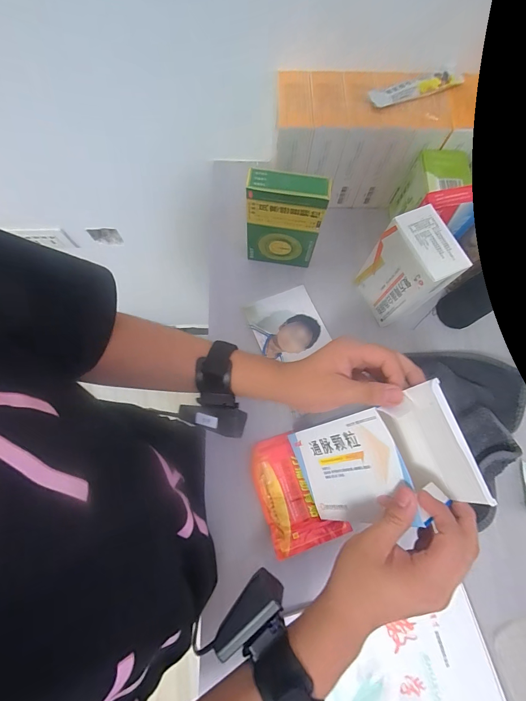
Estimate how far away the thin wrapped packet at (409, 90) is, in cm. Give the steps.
Edges: (369, 102), (461, 76)
Actual span ≈ 12.2 cm
Span in pixels = √((461 − 369)² + (102 − 76)²) = 96 px
Focal length ≈ 320 px
Depth = focal length × actual span ÷ span in pixels = 320 × 12.2 ÷ 96 = 40.7 cm
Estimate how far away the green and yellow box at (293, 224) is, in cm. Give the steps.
Edges: (288, 172), (288, 265)
Actual span ≈ 12.5 cm
Span in pixels = 265 − 172 = 93 px
Depth = focal length × actual span ÷ span in pixels = 320 × 12.5 ÷ 93 = 43.0 cm
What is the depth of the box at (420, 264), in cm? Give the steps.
Edges: (361, 295), (450, 232)
Actual span ≈ 14.2 cm
Span in pixels = √((450 − 361)² + (295 − 232)²) = 109 px
Depth = focal length × actual span ÷ span in pixels = 320 × 14.2 ÷ 109 = 41.7 cm
